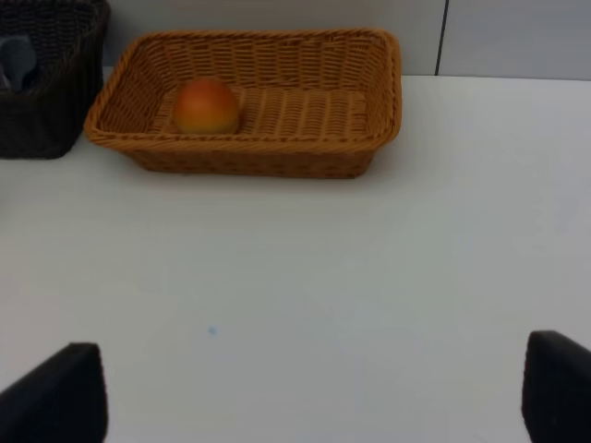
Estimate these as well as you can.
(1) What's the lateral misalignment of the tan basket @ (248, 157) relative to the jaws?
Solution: Left: 3.6 cm.
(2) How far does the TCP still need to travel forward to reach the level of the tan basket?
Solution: 42.1 cm.
